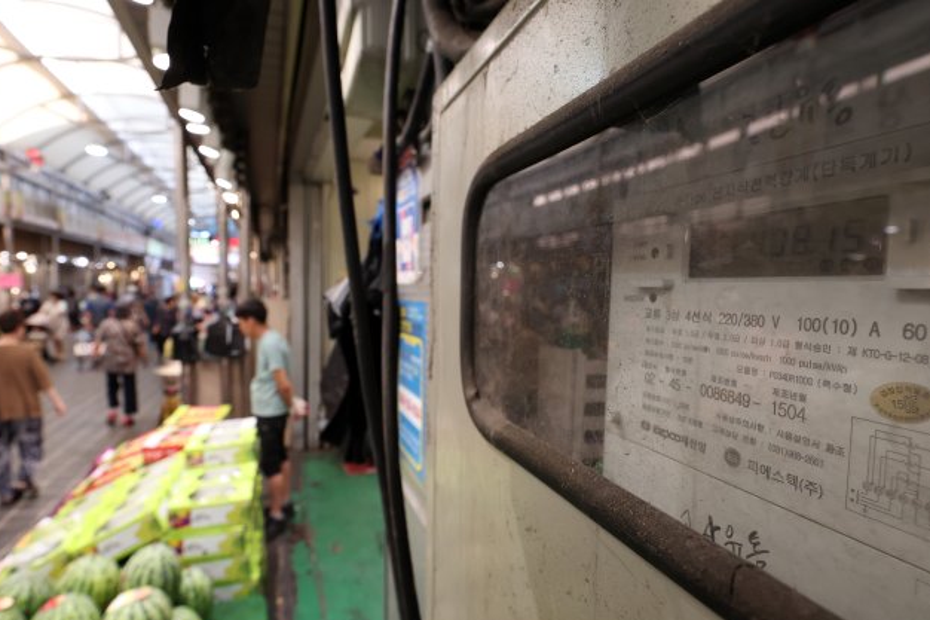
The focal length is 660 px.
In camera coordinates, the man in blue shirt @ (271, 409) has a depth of 445.3 cm.
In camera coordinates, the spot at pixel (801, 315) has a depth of 99.6 cm.
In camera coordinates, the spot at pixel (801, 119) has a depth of 99.1 cm.
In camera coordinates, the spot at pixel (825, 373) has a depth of 98.0 cm.
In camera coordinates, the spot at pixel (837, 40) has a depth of 96.6 cm.
